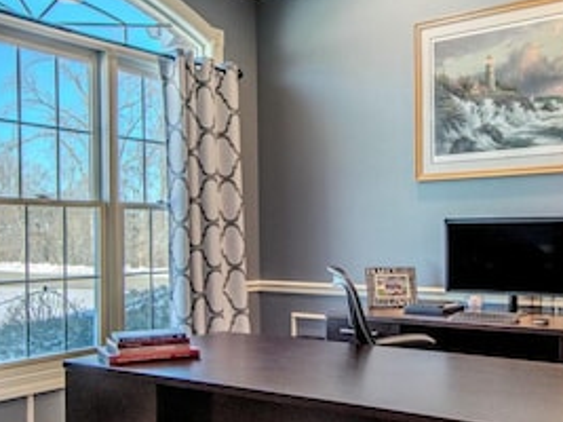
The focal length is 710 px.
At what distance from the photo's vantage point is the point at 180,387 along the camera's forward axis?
2067 mm

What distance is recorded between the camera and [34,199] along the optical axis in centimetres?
363

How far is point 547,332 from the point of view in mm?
3004

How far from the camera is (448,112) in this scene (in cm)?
396

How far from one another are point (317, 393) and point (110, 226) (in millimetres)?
2415

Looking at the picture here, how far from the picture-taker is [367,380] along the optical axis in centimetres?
196

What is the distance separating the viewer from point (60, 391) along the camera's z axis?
11.9 feet

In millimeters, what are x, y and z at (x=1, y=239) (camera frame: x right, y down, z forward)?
(-1363, 142, 3475)

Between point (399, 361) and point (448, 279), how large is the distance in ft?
5.17

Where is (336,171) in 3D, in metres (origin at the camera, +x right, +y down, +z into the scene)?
(0.34, -0.24, 4.41)

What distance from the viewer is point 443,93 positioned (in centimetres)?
398

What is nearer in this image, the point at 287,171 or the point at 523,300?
the point at 523,300

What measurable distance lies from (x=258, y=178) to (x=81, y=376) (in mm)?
2600

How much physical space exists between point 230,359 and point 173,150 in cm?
197

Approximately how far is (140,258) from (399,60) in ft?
6.25

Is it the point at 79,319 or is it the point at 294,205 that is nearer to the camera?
the point at 79,319

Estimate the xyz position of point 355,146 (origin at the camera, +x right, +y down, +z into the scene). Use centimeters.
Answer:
(45, -39, 433)

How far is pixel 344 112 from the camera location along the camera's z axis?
439cm

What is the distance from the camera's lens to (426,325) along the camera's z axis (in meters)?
3.34

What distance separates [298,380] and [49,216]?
7.09ft
